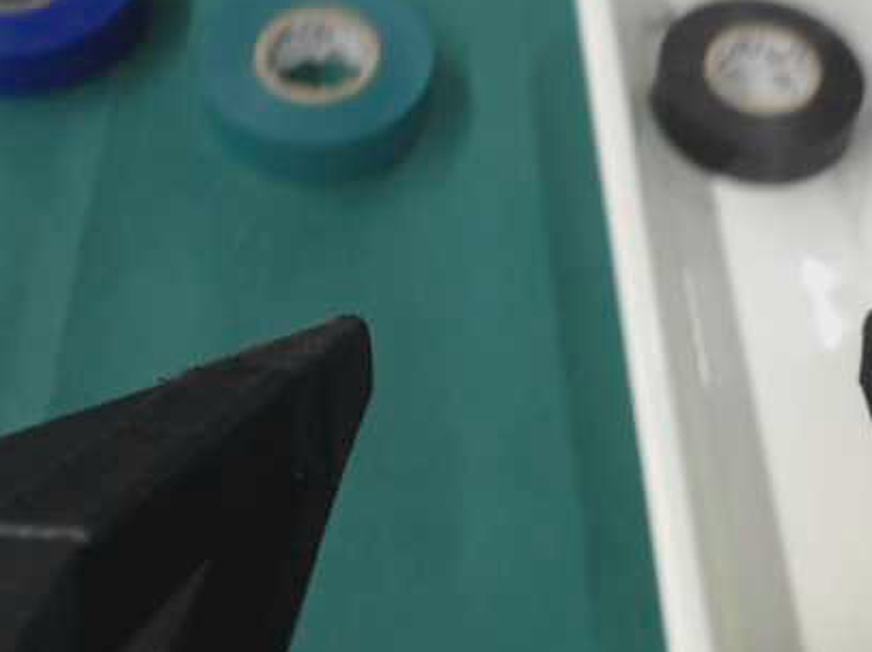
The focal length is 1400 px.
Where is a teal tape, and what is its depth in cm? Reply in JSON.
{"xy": [317, 69], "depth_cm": 44.3}
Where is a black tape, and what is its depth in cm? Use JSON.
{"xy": [791, 143], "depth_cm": 42.4}
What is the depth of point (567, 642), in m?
0.348
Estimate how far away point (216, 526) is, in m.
0.114
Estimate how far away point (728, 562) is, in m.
0.361
